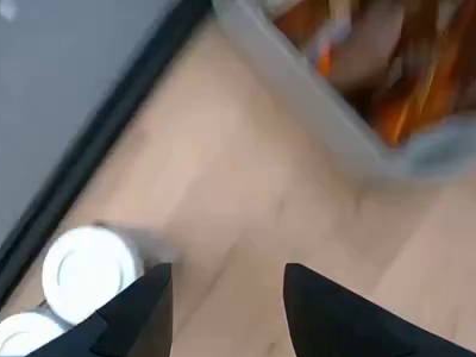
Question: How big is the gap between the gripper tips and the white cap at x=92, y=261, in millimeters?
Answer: 83 millimeters

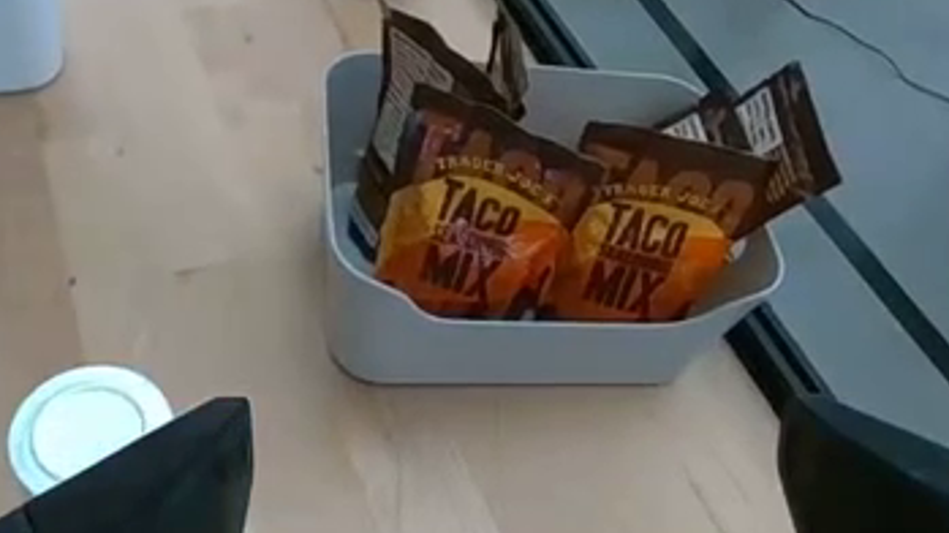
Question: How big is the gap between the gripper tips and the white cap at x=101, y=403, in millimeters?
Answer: 176 millimeters

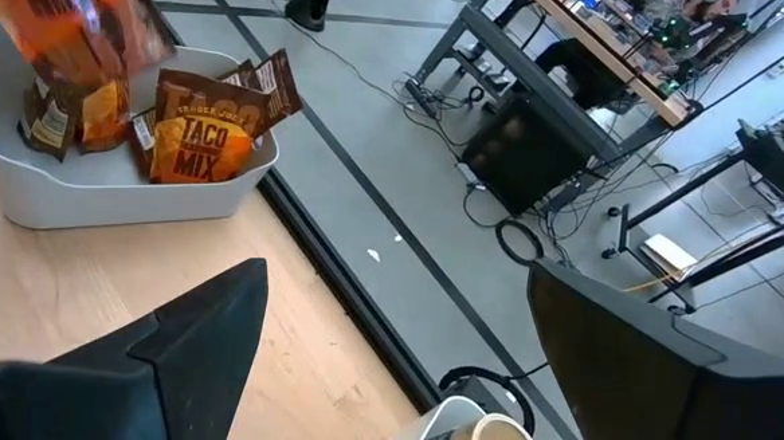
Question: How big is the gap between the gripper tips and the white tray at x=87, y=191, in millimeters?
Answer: 263 millimeters

